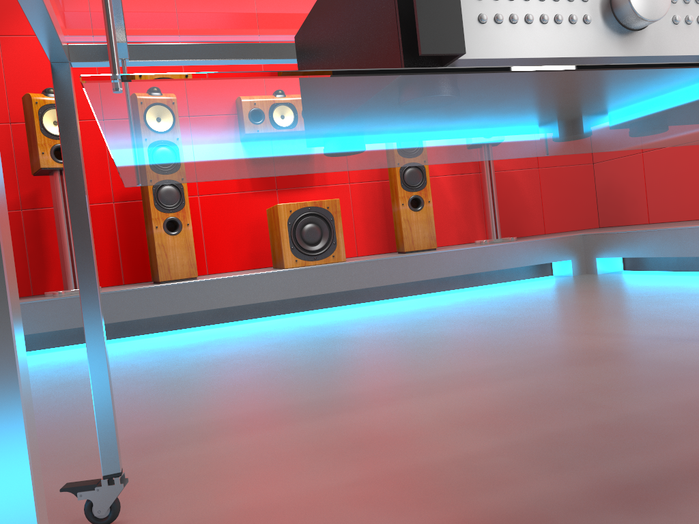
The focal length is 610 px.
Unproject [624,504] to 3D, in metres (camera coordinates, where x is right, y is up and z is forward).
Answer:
(0.34, -0.30, 0.75)

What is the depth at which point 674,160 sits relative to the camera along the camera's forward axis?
3973 mm

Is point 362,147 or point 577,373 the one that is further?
point 577,373

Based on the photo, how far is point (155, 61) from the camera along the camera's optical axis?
2.85ft

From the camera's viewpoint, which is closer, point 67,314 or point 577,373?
point 577,373

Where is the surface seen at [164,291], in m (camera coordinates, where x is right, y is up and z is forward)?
(-0.91, -0.15, 2.97)

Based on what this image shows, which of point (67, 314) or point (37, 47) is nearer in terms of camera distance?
point (67, 314)

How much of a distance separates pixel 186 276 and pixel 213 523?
99.5 inches

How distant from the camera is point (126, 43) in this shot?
0.84 m

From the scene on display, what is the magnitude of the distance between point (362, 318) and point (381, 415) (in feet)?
5.08

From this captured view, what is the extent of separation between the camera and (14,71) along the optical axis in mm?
3480

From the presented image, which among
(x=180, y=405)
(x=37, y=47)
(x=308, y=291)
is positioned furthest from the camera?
(x=37, y=47)

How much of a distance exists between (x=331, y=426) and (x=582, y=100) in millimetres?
825

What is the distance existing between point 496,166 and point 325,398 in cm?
337

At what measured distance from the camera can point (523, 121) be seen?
0.68 m

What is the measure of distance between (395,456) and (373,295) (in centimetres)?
252

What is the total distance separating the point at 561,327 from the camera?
2.02 metres

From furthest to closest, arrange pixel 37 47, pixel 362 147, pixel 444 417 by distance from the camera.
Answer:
pixel 37 47, pixel 444 417, pixel 362 147

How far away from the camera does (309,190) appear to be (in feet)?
13.2

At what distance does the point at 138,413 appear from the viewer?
4.89 feet

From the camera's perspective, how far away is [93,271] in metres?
0.84

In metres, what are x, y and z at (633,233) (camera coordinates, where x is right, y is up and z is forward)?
(1.56, 0.16, 3.32)

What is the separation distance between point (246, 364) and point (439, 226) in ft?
8.45
